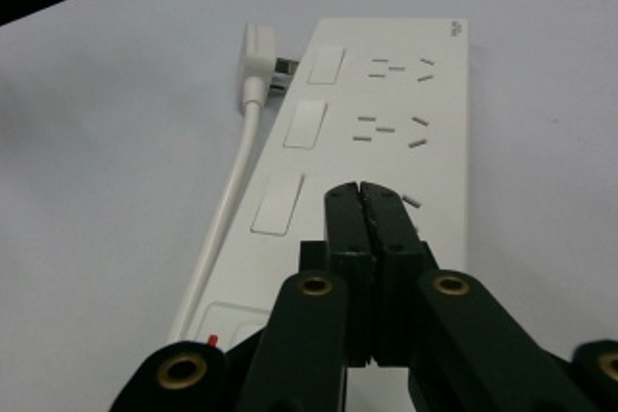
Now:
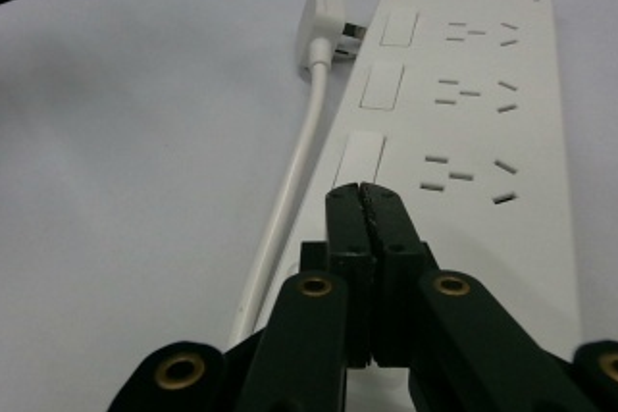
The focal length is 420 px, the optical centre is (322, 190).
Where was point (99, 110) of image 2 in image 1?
[45, 151]
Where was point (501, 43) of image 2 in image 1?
[418, 78]
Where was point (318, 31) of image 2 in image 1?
[250, 71]
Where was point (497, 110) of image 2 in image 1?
[409, 145]
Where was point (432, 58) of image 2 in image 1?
[353, 95]
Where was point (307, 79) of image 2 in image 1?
[243, 116]
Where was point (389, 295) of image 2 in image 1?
on the gripper
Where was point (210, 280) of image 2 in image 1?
[143, 317]
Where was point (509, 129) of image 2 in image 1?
[417, 164]
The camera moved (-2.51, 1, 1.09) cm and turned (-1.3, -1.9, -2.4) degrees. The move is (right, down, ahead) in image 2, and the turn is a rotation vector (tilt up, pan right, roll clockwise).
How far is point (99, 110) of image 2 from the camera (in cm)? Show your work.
Same point in image 1: (45, 151)
Lens distortion: small
Without the rotation = (45, 151) rotated by (1.3, 1.9, 2.4) degrees = (66, 131)
Parallax in x = 66 - 99 = -33 px
Pixels from centre = 66 - 322 = -256 px
Depth = (focal length * move right - pixels from centre * move ahead) / parallax = (420 * (-2.51) - (-256) * 1.09) / (-33) = (-1054.2 - (-279.04)) / (-33) = -775.16 / (-33) = 23.5 cm
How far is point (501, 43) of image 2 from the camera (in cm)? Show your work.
Same point in image 1: (418, 78)
Lens distortion: small
Without the rotation = (418, 78) rotated by (1.3, 1.9, 2.4) degrees = (438, 71)
Parallax in x = 438 - 501 = -63 px
Pixels from centre = 438 - 322 = 116 px
Depth = (focal length * move right - pixels from centre * move ahead) / parallax = (420 * (-2.51) - 116 * 1.09) / (-63) = (-1054.2 - 126.44) / (-63) = -1180.64 / (-63) = 18.7 cm
